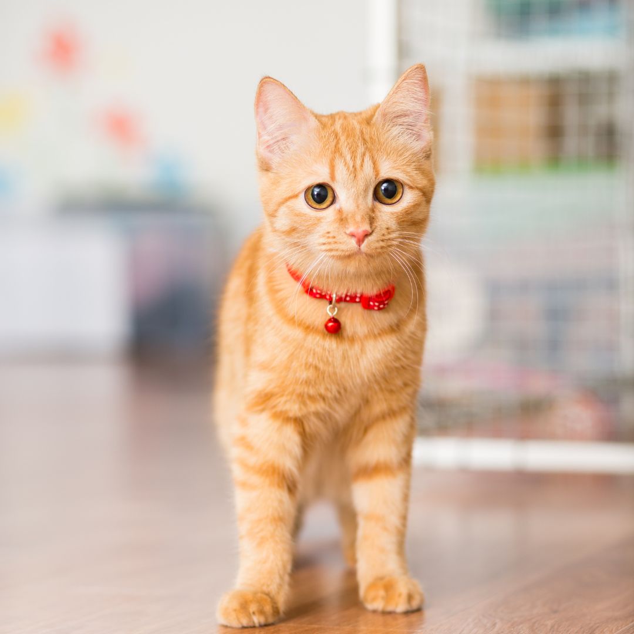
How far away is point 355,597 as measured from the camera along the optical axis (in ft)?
4.31

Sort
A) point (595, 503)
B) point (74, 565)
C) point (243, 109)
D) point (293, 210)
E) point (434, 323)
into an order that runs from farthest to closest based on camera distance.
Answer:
point (243, 109), point (434, 323), point (595, 503), point (74, 565), point (293, 210)

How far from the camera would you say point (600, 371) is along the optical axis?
248cm

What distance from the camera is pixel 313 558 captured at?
1541mm

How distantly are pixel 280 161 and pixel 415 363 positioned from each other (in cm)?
32

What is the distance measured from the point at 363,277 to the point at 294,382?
158 mm

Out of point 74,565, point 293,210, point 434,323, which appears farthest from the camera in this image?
point 434,323

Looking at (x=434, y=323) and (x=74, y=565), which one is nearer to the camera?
(x=74, y=565)

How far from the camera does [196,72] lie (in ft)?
18.1

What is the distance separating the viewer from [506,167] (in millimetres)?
2441

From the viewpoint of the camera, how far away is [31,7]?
18.4 feet

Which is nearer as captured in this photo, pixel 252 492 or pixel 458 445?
pixel 252 492

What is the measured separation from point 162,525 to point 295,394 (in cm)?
61

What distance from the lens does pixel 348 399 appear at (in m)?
1.26

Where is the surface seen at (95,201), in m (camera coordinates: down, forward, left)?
(-0.63, 5.35, 1.21)

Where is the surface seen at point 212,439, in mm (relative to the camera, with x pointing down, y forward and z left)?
(327, 2623, 280)

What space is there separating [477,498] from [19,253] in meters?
3.58

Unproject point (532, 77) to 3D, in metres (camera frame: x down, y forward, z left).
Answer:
(-0.59, 2.42, -0.53)

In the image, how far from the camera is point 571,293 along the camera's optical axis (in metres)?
2.47

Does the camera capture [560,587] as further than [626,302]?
No

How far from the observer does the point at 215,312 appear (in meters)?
1.69

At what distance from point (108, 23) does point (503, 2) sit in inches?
141

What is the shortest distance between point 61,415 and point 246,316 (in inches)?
70.7
